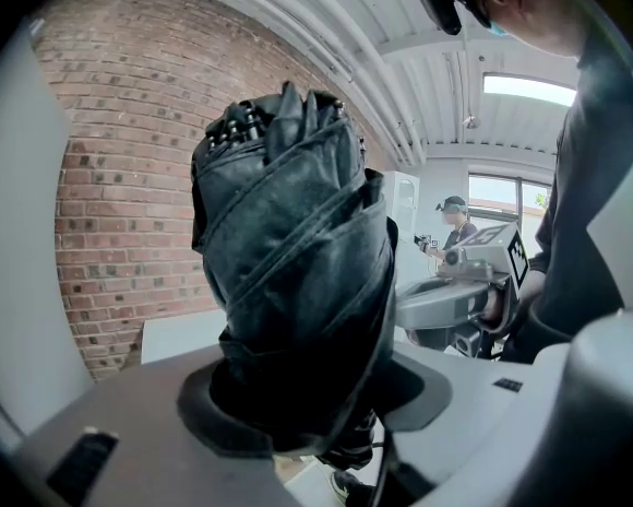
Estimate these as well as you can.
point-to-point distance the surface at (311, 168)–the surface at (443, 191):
328.9 centimeters
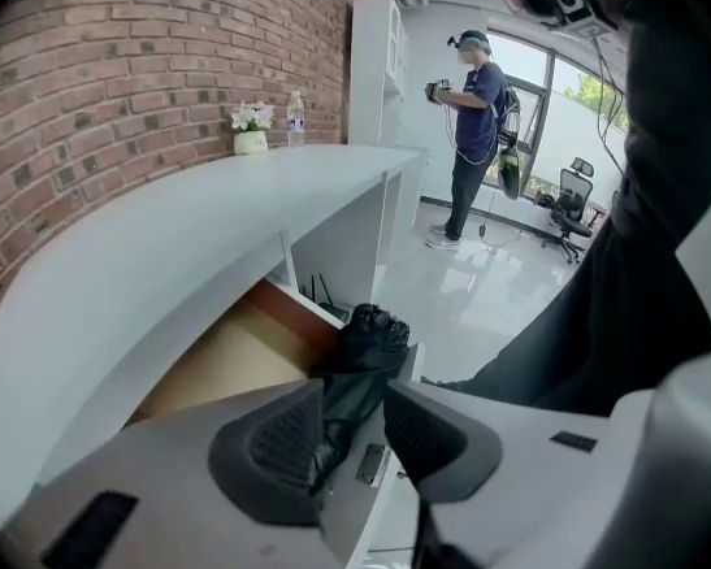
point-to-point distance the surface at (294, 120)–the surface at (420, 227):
169.5 centimeters
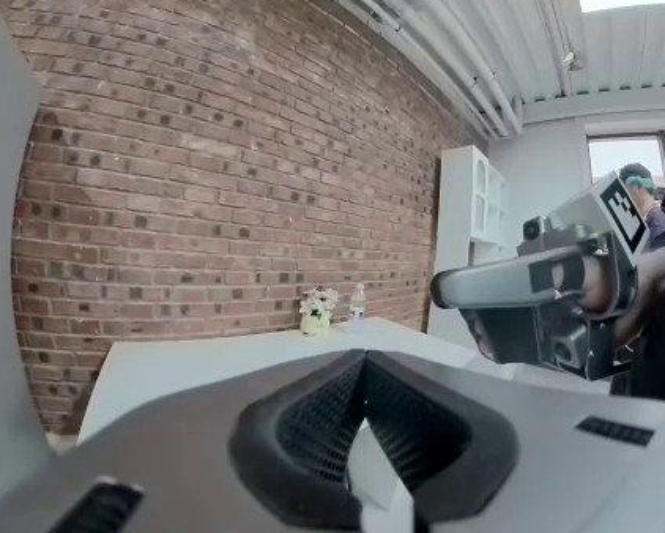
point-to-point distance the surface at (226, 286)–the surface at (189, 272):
14.2 centimeters
